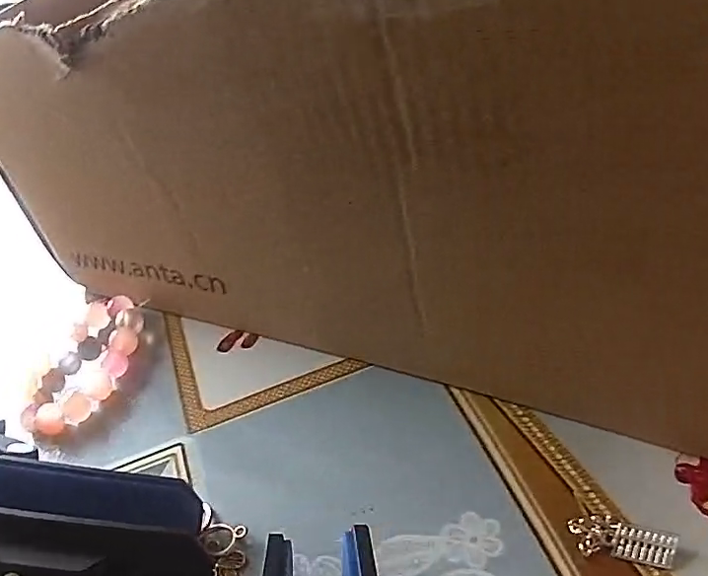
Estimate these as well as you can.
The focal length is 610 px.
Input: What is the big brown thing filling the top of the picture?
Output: a cardboard box
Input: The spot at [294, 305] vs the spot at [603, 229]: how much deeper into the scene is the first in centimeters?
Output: Estimated 5.6 centimeters.
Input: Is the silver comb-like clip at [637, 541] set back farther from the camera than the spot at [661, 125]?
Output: yes
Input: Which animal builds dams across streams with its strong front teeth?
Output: the beaver
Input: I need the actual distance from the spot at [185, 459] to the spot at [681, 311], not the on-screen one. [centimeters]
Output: Just about 11.8 centimeters.
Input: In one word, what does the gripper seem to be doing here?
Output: picking
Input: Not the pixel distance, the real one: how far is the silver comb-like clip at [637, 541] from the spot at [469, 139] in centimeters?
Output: Around 8.5 centimeters.
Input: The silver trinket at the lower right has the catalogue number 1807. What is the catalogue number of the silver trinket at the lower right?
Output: 1807
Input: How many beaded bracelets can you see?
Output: one
